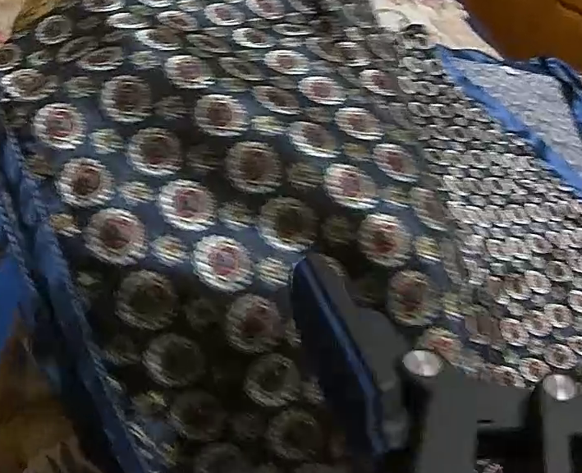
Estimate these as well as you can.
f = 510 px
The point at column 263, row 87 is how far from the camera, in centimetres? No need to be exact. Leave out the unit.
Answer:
15
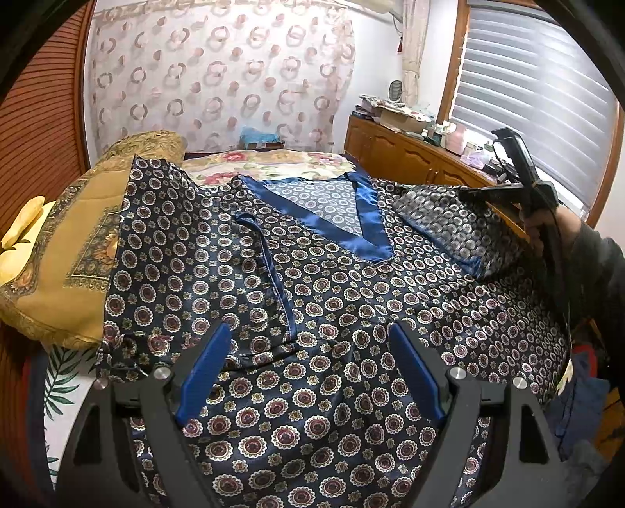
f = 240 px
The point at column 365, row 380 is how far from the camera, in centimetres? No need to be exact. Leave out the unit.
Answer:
15
